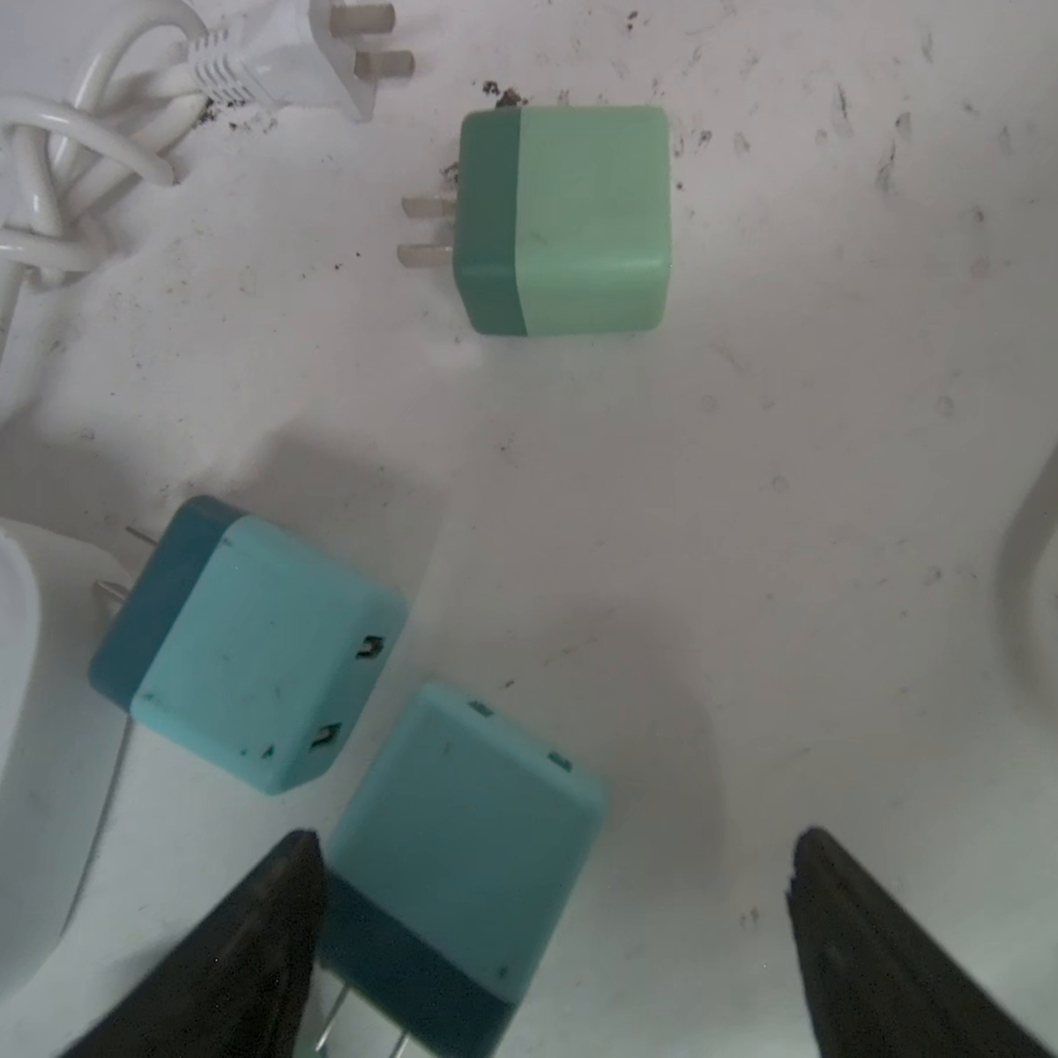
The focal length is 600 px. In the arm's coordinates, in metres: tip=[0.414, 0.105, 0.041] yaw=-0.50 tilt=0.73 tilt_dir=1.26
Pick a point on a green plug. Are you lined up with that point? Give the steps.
Green plug: at (557, 258)
Spot straight below the gripper: (555, 850)
Offset right in the picture ≈ 0.002 m
Offset up in the picture ≈ 0.103 m
Picture right, in the arm's axes = (cos(yaw), sin(yaw)) = (cos(-0.50), sin(-0.50)) = (0.878, -0.479)
Picture up, in the arm's axes = (-sin(yaw), cos(yaw)) = (0.479, 0.878)
Move = offset right × picture right + offset up × picture up = 0.002 × (0.878, -0.479) + 0.103 × (0.479, 0.878) = (0.051, 0.089) m
Target = tip + move = (0.414, 0.105) + (0.051, 0.089) = (0.465, 0.194) m
Length of the move = √(0.051² + 0.089²) = 0.103 m
Lined up (within 0.02 m)? 0.103 ≥ 0.02, so no
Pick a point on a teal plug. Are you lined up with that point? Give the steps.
Teal plug: at (252, 637)
Spot straight below the gripper: (555, 850)
Offset right in the picture ≈ -0.057 m
Offset up in the picture ≈ 0.033 m
Picture right, in the arm's axes = (cos(yaw), sin(yaw)) = (cos(-0.50), sin(-0.50)) = (0.878, -0.479)
Picture up, in the arm's axes = (-sin(yaw), cos(yaw)) = (0.479, 0.878)
Move = offset right × picture right + offset up × picture up = -0.057 × (0.878, -0.479) + 0.033 × (0.479, 0.878) = (-0.034, 0.056) m
Target = tip + move = (0.414, 0.105) + (-0.034, 0.056) = (0.380, 0.161) m
Length of the move = √((-0.034)² + 0.056²) = 0.066 m
Lined up (within 0.02 m)? 0.066 ≥ 0.02, so no
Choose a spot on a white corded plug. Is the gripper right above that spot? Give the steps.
White corded plug: at (281, 56)
Spot straight below the gripper: (555, 850)
Offset right in the picture ≈ -0.068 m
Offset up in the picture ≈ 0.166 m
Picture right, in the arm's axes = (cos(yaw), sin(yaw)) = (cos(-0.50), sin(-0.50)) = (0.878, -0.479)
Picture up, in the arm's axes = (-sin(yaw), cos(yaw)) = (0.479, 0.878)
Move = offset right × picture right + offset up × picture up = -0.068 × (0.878, -0.479) + 0.166 × (0.479, 0.878) = (0.020, 0.178) m
Target = tip + move = (0.414, 0.105) + (0.020, 0.178) = (0.434, 0.283) m
Length of the move = √(0.020² + 0.178²) = 0.179 m
Lined up (within 0.02 m)? 0.179 ≥ 0.02, so no
